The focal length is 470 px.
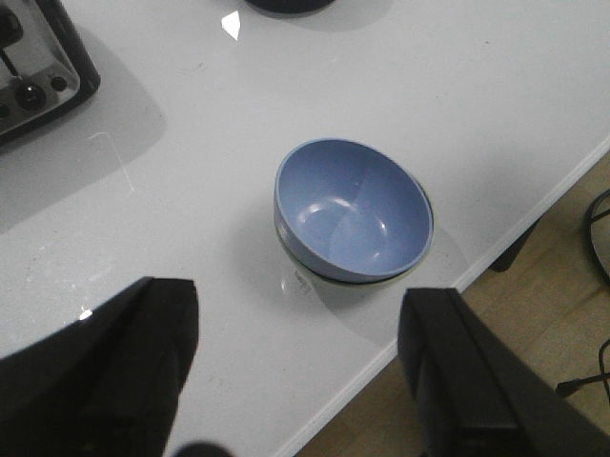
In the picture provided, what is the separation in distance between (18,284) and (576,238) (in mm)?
1388

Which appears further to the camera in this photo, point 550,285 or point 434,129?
point 550,285

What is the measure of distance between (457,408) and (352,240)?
13.66 inches

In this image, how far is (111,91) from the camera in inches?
21.59

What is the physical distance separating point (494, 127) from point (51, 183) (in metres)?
0.469

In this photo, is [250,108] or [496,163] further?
[250,108]

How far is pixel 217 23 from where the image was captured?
617 millimetres

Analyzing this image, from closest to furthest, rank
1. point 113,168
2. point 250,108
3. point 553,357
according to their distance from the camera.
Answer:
point 113,168, point 250,108, point 553,357

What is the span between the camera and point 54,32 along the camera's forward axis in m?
0.453

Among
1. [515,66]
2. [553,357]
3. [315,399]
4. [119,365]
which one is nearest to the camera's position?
[119,365]

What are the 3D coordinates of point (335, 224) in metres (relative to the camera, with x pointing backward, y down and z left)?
(-0.430, 0.016, -0.028)

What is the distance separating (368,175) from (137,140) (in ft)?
0.835

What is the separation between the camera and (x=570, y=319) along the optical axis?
4.004 ft

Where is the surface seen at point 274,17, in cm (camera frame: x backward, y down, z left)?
(-62.3, -25.2, 4.1)

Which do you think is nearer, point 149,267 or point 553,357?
point 149,267

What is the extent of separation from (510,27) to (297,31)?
0.274 meters

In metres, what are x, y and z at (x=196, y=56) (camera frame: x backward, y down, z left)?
(-0.581, -0.187, 0.135)

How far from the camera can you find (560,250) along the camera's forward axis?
1.327 metres

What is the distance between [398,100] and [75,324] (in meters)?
0.497

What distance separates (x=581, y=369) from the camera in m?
1.150

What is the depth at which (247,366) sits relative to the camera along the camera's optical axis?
0.376 m

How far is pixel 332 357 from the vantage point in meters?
0.379

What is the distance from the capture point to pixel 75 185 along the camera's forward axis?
0.475 m
